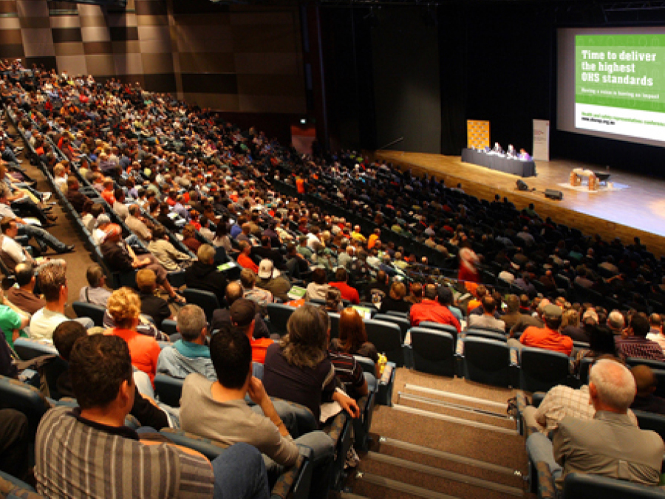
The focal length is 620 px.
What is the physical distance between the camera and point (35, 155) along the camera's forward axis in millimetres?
10745

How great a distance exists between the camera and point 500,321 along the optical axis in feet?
19.7

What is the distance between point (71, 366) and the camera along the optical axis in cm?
176

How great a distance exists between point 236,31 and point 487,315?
65.1ft

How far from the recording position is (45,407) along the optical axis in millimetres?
2540

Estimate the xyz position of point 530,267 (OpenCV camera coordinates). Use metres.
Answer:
(3.20, 0.29, 10.08)

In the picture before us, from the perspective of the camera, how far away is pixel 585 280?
929cm

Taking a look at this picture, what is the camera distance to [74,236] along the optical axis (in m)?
7.78

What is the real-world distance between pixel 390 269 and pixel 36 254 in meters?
4.73

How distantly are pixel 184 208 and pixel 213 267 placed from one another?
350 cm

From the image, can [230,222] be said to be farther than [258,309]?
Yes

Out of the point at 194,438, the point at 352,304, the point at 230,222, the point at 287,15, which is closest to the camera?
the point at 194,438

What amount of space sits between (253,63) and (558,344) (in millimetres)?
20147

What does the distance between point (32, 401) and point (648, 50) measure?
16803 mm

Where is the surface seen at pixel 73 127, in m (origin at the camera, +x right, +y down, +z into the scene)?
(-5.96, -2.80, 14.11)

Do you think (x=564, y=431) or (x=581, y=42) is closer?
(x=564, y=431)

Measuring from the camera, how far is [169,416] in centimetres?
280

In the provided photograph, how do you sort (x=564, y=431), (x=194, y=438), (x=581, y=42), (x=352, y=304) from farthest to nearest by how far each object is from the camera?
(x=581, y=42)
(x=352, y=304)
(x=564, y=431)
(x=194, y=438)

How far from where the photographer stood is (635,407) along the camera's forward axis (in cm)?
386

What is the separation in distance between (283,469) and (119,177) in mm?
8702

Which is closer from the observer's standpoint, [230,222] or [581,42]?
[230,222]

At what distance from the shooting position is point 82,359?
1776mm

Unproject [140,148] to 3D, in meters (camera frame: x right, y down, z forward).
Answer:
(-4.37, -2.31, 14.02)
